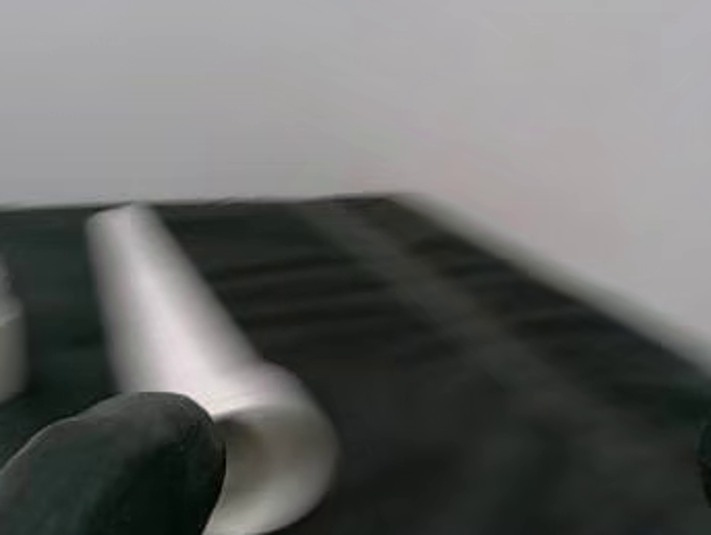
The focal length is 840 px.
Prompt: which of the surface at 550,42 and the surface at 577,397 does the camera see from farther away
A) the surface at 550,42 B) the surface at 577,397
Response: A

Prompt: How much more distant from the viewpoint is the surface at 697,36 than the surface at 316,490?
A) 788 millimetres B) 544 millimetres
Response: B

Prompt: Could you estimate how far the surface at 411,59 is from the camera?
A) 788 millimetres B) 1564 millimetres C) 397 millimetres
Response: A

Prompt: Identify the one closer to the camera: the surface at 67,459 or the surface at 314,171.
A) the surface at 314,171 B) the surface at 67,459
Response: B

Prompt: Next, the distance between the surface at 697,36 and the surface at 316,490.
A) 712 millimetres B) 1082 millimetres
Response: A

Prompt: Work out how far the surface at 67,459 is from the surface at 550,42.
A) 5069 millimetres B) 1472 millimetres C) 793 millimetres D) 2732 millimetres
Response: C

